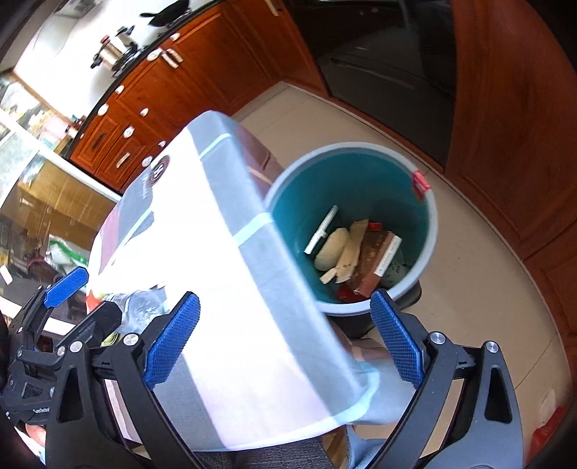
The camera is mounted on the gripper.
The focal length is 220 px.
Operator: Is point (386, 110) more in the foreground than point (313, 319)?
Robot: No.
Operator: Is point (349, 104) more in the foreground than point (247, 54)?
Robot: Yes.
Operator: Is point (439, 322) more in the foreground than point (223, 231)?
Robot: No.
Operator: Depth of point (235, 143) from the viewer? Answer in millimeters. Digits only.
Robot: 339
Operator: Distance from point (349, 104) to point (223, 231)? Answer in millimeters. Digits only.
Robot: 800
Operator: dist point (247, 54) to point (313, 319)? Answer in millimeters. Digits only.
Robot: 1306
